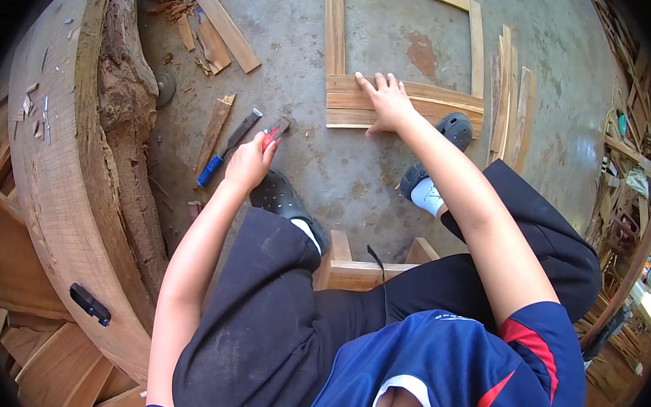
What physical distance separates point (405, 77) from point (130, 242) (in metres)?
0.719

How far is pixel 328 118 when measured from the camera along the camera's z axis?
0.484 meters

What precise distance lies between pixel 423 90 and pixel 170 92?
1.965 feet

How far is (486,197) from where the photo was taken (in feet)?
0.826

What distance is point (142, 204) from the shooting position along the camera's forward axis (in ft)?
1.286

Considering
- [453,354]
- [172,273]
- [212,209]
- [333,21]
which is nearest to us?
[453,354]

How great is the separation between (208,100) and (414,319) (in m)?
0.577

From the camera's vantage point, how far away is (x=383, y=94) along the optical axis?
40.9 cm

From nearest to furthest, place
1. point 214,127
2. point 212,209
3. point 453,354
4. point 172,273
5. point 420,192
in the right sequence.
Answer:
point 453,354
point 172,273
point 212,209
point 214,127
point 420,192

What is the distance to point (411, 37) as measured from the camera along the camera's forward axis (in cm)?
43.1

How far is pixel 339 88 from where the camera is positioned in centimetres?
45.9

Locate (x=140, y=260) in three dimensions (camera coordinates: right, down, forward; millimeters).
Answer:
(-406, 116, 381)

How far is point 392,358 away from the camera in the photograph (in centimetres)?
16.5

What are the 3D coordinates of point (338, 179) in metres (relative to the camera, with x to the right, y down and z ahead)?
(0.032, -0.059, 0.578)

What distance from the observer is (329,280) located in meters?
0.506

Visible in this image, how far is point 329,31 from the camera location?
407 mm

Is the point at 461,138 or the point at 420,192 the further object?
the point at 420,192

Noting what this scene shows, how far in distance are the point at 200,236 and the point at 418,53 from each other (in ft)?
1.984

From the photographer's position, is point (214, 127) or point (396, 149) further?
point (396, 149)

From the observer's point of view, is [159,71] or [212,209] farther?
[159,71]

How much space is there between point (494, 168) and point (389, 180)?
295 mm

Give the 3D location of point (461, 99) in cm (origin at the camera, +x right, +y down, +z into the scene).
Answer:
(34.4, -27.1, 48.0)

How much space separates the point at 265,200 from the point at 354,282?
0.916 ft
